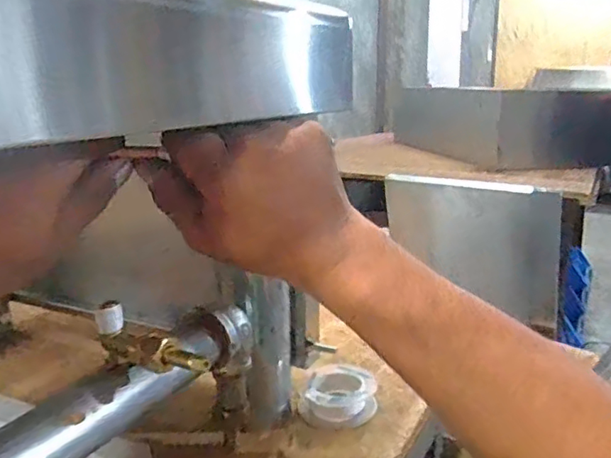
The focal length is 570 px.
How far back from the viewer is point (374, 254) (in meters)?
0.33

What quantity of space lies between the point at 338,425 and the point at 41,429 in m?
0.23

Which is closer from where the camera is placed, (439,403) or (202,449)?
(439,403)

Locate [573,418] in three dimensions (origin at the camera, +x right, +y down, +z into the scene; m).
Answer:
(0.140, 0.098, 0.291)

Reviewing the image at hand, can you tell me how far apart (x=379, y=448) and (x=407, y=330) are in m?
0.13

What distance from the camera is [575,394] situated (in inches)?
11.64

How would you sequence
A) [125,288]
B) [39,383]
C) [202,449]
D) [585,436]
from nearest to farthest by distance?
[585,436]
[202,449]
[39,383]
[125,288]

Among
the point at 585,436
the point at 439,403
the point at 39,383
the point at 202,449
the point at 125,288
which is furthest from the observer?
the point at 125,288

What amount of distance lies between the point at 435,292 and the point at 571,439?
10.1cm

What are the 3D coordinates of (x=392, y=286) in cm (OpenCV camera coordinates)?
(5.0, 3.2, 32.0)

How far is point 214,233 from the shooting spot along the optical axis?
310mm

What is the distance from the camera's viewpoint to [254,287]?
1.323ft

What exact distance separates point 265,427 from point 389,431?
9.0cm

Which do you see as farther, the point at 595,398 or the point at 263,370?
the point at 263,370

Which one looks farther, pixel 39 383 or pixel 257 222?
pixel 39 383

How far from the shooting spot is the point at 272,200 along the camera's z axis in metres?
0.30

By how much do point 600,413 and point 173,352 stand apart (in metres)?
0.22

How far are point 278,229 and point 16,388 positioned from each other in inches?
12.55

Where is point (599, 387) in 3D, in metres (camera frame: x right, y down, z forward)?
(0.162, 0.087, 0.306)

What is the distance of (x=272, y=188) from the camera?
299 millimetres

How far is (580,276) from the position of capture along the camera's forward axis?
90.82 inches

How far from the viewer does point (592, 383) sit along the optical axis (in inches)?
12.05

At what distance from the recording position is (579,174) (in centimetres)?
194.4
